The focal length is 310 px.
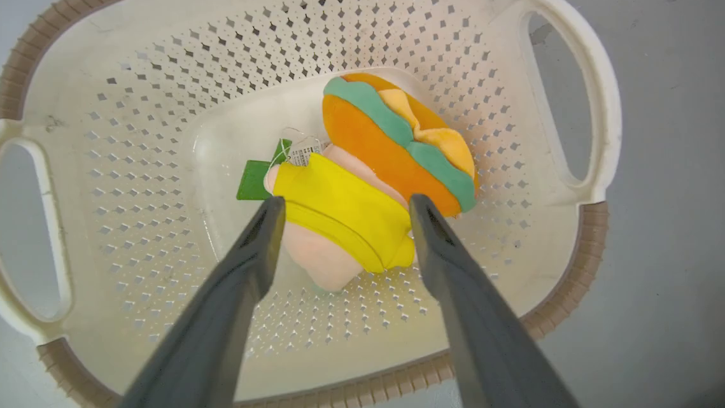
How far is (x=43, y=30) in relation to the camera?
0.145 metres

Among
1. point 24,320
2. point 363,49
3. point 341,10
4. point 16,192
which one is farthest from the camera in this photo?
point 16,192

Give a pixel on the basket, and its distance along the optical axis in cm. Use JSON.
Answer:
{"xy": [135, 86], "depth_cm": 21.6}

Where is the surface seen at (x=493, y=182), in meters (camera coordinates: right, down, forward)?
(0.098, -0.016, 0.236)

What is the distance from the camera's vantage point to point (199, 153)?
30.3cm

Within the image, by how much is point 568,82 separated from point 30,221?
0.598 metres

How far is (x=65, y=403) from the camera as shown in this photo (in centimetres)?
31.6

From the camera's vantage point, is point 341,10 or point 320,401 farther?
point 341,10

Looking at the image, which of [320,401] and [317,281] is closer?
[320,401]

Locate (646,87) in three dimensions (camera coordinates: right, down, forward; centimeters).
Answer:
(31.5, -12.9, 33.2)

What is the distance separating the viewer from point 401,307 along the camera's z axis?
216mm

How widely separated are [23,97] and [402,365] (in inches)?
9.70

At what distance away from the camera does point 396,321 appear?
0.655 feet

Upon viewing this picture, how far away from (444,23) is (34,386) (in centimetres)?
53.6

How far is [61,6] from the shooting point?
14.6 centimetres

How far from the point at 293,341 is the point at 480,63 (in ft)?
0.743

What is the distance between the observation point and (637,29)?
0.334m

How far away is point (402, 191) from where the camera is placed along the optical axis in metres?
0.236
